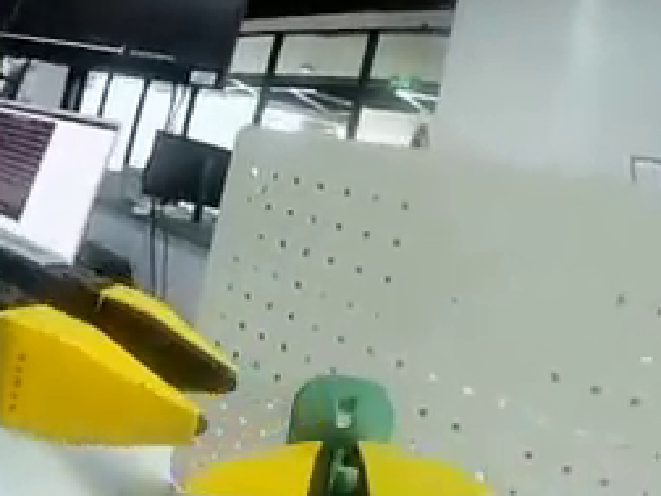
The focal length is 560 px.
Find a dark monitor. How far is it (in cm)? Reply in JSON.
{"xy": [182, 169], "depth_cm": 277.1}
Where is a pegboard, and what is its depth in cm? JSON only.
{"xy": [539, 313], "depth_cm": 29.9}
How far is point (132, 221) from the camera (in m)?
2.73
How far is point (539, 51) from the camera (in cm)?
265.2
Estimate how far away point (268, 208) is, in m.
0.46
